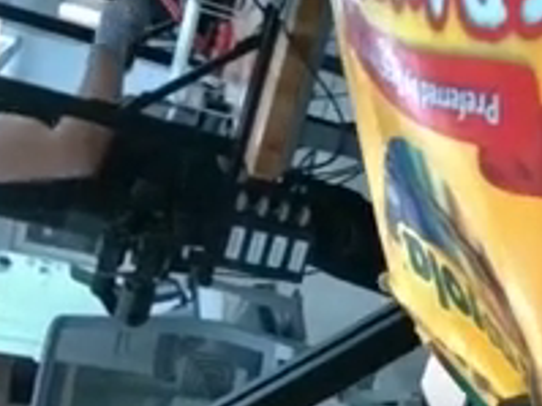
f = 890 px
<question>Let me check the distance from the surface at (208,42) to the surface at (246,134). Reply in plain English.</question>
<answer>Around 1.5 ft.</answer>
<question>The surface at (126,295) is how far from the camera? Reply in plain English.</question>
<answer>Approximately 5.9 ft.</answer>
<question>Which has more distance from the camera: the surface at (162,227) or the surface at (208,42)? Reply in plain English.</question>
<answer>That's the surface at (208,42).</answer>
